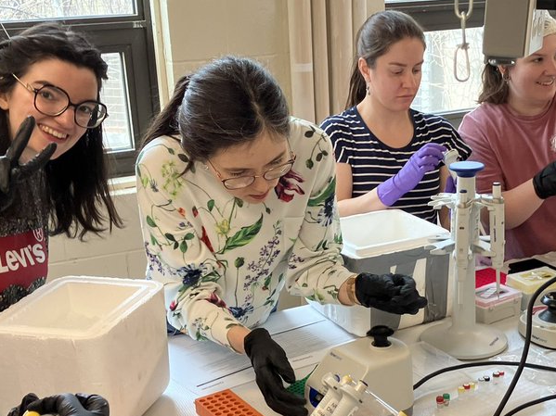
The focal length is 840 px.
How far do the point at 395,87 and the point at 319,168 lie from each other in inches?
26.1

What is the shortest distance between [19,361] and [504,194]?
1441 millimetres

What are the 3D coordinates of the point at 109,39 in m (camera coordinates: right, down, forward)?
(-0.51, -0.51, 2.70)

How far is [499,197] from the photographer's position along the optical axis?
1426 millimetres

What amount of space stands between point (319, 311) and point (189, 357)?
0.29m

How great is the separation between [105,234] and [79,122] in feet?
3.48

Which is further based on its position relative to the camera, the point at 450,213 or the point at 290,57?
the point at 290,57

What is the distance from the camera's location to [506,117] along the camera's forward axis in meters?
2.37

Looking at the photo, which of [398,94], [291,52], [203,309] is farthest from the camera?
[291,52]

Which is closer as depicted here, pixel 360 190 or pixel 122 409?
pixel 122 409

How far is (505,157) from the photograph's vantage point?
235 centimetres

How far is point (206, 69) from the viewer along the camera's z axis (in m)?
1.57

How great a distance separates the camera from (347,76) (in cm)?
275

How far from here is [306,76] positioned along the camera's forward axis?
2699mm

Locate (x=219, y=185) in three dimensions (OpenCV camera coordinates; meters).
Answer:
(-0.11, -0.04, 1.58)

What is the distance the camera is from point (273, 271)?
5.49 ft

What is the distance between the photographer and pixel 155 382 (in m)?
1.38

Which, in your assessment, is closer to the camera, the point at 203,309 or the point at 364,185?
the point at 203,309

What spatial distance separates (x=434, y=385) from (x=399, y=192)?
2.64 ft

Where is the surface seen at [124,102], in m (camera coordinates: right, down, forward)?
(-0.48, -0.33, 2.78)

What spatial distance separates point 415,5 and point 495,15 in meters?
1.90

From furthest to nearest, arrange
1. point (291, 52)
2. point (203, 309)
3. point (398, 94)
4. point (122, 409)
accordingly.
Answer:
point (291, 52) → point (398, 94) → point (203, 309) → point (122, 409)

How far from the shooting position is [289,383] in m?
1.37
